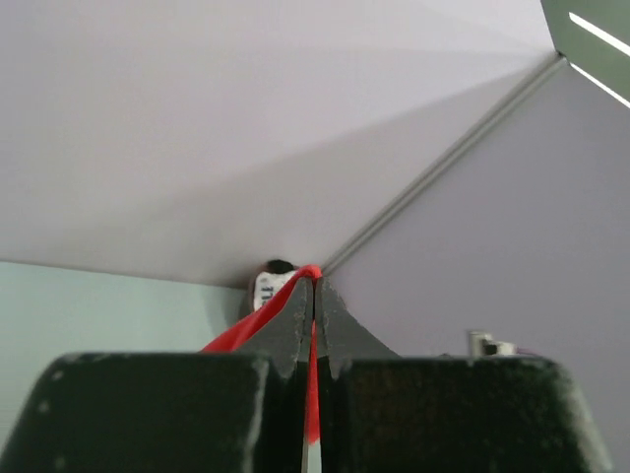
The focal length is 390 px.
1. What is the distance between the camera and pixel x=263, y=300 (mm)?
From the lens, pixel x=263, y=300 is about 881 millimetres away.
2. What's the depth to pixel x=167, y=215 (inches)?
The range from the camera to pixel x=167, y=215 is 28.0 inches.
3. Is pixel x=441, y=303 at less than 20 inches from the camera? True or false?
False.
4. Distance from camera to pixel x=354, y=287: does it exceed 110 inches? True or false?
False.
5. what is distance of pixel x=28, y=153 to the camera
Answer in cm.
Pixel x=28, y=153 is at a depth of 49.8 centimetres.
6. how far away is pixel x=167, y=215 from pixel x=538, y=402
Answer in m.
The Euclidean distance from pixel x=538, y=402 to pixel x=167, y=215 measures 0.745 metres.
